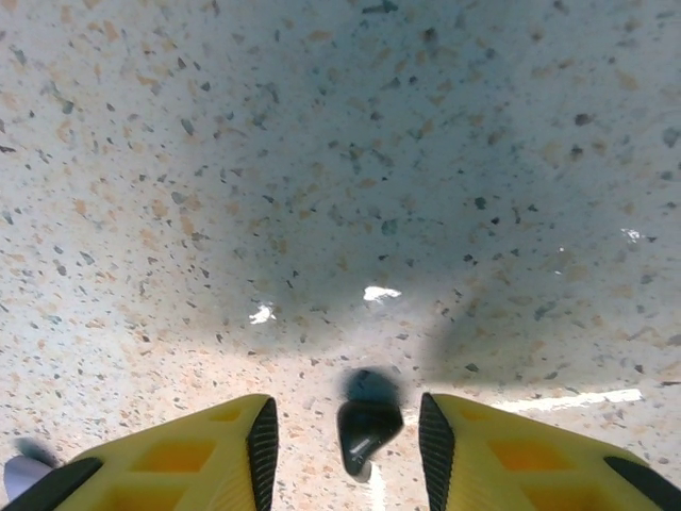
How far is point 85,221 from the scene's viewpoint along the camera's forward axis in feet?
0.317

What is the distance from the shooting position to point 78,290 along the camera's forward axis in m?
0.107

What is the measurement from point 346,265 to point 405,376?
0.107 feet

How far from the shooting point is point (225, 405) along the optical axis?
0.082 metres

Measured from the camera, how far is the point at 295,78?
7.4 cm

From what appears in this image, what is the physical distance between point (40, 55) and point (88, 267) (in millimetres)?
48

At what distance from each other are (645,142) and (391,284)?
0.169 ft

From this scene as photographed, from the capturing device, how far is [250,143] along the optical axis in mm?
81

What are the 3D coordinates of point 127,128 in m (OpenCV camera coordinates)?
(-0.044, -0.027, 0.084)

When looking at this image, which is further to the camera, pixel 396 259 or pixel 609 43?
pixel 396 259

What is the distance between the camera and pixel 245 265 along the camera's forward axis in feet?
0.309

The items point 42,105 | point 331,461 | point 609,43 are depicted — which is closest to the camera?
point 609,43

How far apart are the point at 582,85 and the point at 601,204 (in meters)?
0.021

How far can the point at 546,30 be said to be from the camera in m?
0.064

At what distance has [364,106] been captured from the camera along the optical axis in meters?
0.074

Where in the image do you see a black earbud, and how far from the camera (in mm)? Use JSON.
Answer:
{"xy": [365, 432], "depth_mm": 98}

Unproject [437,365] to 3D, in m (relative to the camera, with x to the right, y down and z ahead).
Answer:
(0.022, 0.025, 0.097)

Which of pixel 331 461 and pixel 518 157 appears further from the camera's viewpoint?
pixel 331 461
